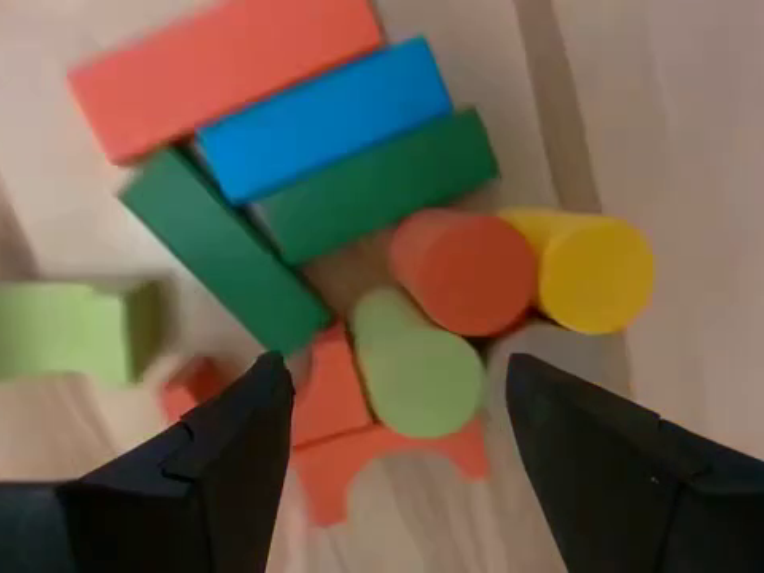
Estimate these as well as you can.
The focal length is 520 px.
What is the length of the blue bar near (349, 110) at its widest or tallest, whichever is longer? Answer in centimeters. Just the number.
7.7
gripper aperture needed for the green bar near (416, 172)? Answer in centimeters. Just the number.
2.4
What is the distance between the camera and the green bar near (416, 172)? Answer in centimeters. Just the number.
16.5
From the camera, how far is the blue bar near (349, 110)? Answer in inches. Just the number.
6.3
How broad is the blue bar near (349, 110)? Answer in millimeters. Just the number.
25
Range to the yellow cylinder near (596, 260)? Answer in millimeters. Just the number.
125
